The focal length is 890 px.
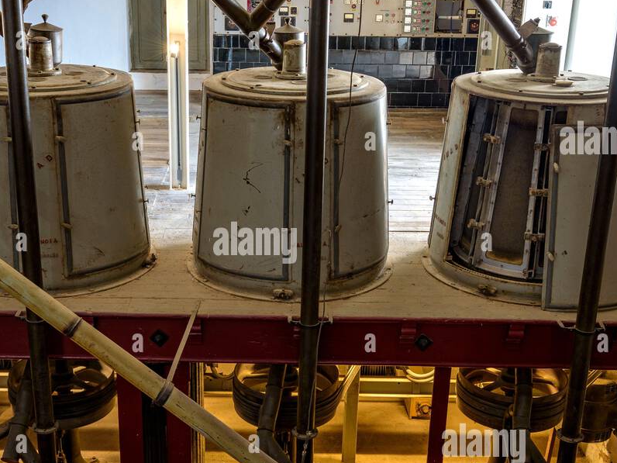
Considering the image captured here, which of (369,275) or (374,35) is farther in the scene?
(374,35)

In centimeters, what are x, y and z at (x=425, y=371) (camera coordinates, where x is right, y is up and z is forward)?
(124, -149, 950)

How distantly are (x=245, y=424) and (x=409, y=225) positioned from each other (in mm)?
3327

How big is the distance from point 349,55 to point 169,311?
24.6ft

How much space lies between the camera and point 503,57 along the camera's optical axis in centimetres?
1096

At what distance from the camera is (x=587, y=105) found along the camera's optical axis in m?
6.18

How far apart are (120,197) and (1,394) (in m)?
4.73

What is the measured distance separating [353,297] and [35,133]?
8.16ft

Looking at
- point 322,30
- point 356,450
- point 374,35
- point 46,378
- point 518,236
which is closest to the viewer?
point 322,30

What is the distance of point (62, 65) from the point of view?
6.93 m

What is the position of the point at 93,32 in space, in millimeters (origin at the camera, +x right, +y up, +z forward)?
(-3234, 2980, 13421)

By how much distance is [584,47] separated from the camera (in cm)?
962

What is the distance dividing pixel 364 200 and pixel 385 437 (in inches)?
160

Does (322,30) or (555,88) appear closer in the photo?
(322,30)

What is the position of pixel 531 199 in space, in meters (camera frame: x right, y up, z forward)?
(1.56, 0.22, 6.38)

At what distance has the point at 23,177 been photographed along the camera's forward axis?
17.3 ft

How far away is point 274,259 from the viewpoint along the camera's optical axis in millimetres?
6308

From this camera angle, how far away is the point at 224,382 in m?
10.0

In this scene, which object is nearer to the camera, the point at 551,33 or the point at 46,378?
the point at 46,378

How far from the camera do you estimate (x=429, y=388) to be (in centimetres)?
986

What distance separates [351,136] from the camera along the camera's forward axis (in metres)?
6.19

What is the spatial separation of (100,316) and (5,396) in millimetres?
4930

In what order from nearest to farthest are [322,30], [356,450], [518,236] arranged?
1. [322,30]
2. [518,236]
3. [356,450]
